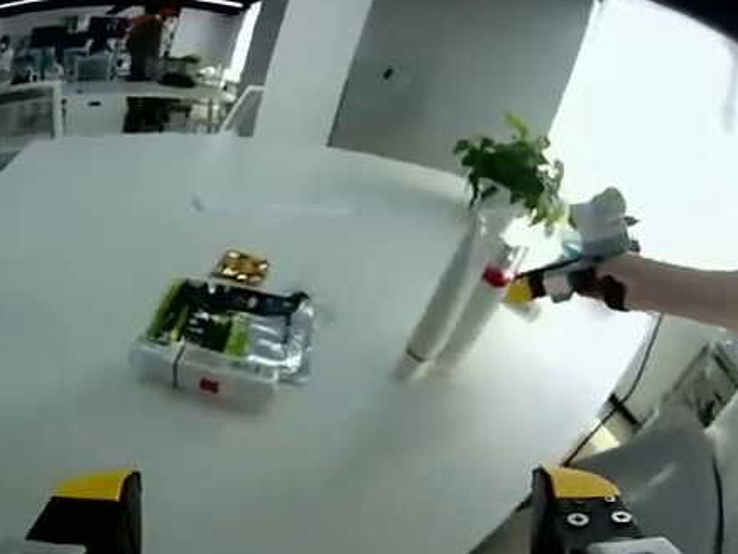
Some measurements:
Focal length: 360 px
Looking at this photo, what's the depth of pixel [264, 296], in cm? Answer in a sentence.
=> The distance between the lens and pixel [264, 296] is 38.5 cm.
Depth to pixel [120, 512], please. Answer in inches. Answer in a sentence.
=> Looking through the camera, pixel [120, 512] is about 2.3 in away.
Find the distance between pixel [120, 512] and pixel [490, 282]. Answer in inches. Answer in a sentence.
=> distance from pixel [120, 512] to pixel [490, 282] is roughly 12.9 in
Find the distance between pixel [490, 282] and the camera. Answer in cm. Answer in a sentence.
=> In this image, the depth of pixel [490, 282] is roughly 33.0 cm.
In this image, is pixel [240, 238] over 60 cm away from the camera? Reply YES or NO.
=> NO
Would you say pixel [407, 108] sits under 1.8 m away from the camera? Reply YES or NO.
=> NO
